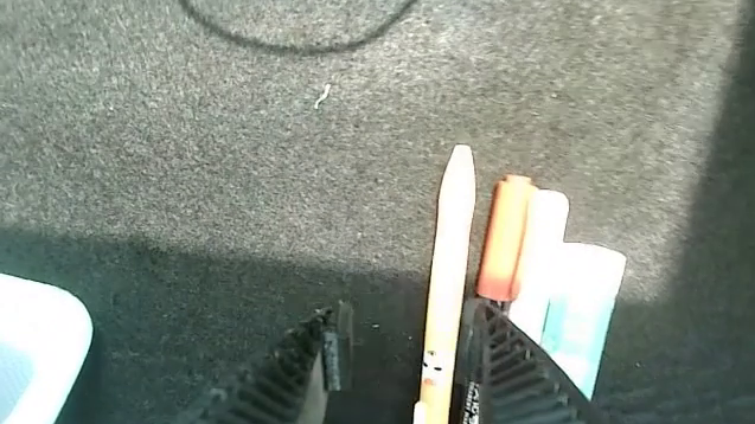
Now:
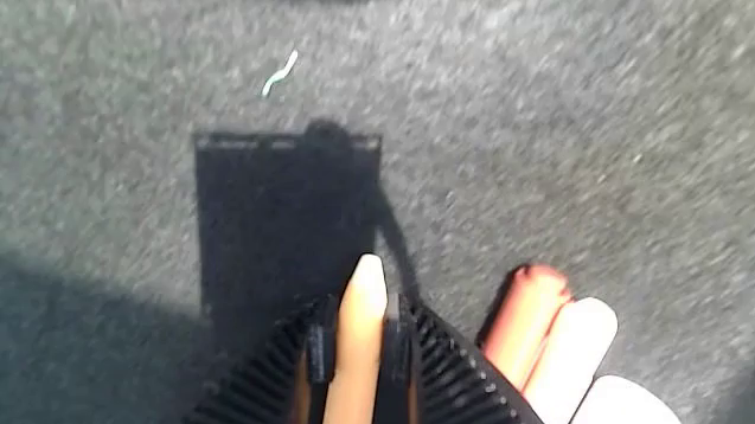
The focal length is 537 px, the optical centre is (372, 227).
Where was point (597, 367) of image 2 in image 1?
[577, 247]
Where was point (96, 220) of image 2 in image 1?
[226, 212]
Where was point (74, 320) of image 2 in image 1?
[221, 280]
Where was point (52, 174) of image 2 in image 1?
[199, 187]
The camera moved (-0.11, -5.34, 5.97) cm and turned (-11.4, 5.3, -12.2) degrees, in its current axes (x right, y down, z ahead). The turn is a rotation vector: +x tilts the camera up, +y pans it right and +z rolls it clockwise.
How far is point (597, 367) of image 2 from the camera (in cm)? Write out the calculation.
In image 1: (577, 247)
Lens distortion: small
Corrected for the turn = (577, 247) rotated by (11.4, -5.3, 12.2) degrees = (526, 178)
Shift in y = 178 - 367 = -189 px
Pixels from centre = 178 - 227 = -49 px
Depth = (focal length * move down - pixels from centre * move ahead) / shift = (537 * (-5.34) - (-49) * 5.97) / (-189) = (-2867.58 - (-292.53)) / (-189) = -2575.05 / (-189) = 13.6 cm
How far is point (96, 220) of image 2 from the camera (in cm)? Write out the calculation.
In image 1: (226, 212)
Lens distortion: small
Corrected for the turn = (226, 212) rotated by (11.4, -5.3, 12.2) degrees = (184, 63)
Shift in y = 63 - 220 = -157 px
Pixels from centre = 63 - 227 = -164 px
Depth = (focal length * move down - pixels from centre * move ahead) / shift = (537 * (-5.34) - (-164) * 5.97) / (-157) = (-2867.58 - (-979.08)) / (-157) = -1888.5 / (-157) = 12.0 cm
